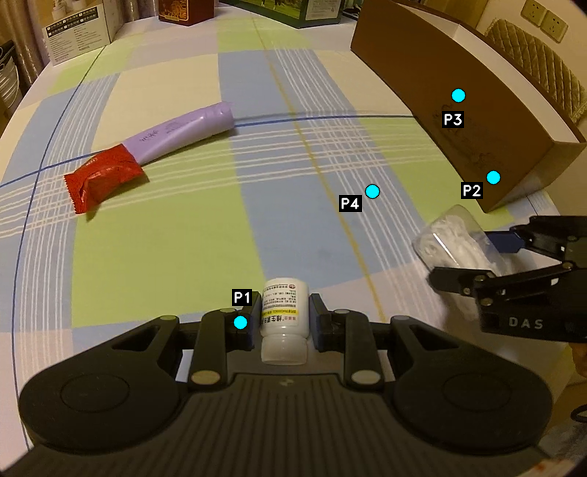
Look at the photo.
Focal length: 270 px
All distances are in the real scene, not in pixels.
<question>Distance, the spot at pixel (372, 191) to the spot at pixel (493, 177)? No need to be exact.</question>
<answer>The distance is about 14 centimeters.</answer>
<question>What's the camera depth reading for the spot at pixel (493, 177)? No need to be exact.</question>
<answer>22 centimeters, roughly.</answer>
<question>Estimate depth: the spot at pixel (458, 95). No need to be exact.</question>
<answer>Maybe 22 centimeters.</answer>
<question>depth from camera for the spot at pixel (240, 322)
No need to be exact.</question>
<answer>It's roughly 11 centimeters from the lens.</answer>
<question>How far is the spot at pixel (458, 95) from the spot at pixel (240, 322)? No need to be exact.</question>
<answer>They're about 30 centimeters apart.</answer>
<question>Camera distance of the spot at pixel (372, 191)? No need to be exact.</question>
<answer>The camera is 23 centimeters from the spot at pixel (372, 191).</answer>
